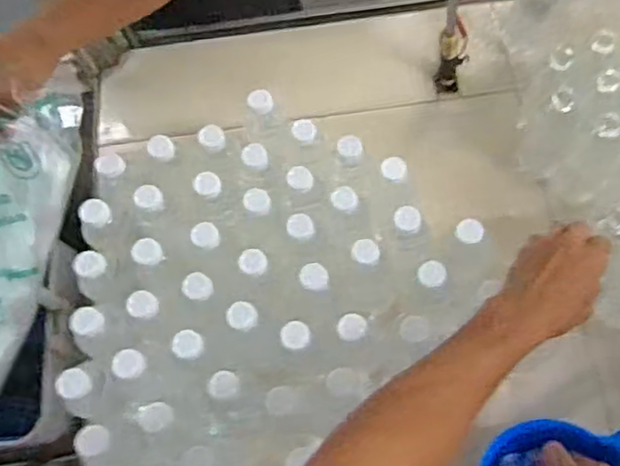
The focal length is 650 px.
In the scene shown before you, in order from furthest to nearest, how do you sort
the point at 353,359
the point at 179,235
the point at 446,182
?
1. the point at 446,182
2. the point at 179,235
3. the point at 353,359

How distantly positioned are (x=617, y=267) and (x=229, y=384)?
44.3 cm

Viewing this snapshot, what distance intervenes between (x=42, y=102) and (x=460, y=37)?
55.0 centimetres

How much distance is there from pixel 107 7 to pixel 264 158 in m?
0.26

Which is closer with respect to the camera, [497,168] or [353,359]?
[353,359]

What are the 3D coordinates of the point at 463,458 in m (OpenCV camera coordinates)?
(0.178, 0.257, 0.755)

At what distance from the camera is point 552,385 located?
768mm

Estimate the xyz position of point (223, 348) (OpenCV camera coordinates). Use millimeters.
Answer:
(-90, 121, 717)

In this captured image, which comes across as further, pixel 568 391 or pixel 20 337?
pixel 20 337

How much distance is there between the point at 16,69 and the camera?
2.349 feet

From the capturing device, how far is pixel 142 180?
0.76 metres

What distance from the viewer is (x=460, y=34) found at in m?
0.90

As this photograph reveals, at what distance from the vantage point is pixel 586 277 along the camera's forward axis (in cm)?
57.5

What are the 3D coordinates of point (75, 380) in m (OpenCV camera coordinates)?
(-0.220, 0.138, 0.653)

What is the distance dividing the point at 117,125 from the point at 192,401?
0.44 m

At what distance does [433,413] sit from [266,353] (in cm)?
28.8

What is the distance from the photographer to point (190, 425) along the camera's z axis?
26.60 inches

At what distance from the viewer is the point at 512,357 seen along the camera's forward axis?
1.727ft

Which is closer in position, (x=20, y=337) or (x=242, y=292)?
(x=242, y=292)

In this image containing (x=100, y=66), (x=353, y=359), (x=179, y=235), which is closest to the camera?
(x=353, y=359)

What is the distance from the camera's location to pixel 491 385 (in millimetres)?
506

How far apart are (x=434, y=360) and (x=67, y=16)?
1.781ft

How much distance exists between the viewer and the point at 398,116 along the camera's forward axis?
34.54 inches
